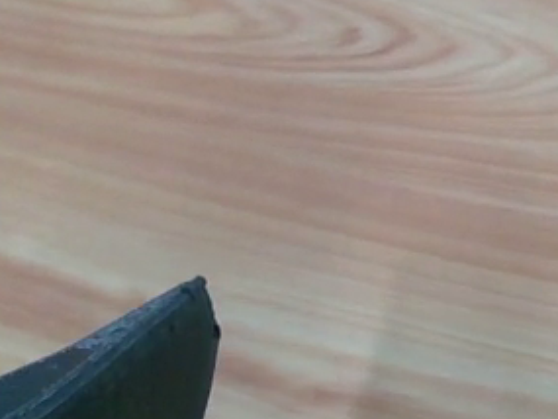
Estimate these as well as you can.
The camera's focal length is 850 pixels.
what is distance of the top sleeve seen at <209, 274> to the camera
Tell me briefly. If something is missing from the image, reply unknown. unknown
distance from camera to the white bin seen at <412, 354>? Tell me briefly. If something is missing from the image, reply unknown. unknown
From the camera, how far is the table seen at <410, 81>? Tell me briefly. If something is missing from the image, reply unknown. The distance between the lens and the table seen at <410, 81> is 28.5 cm.
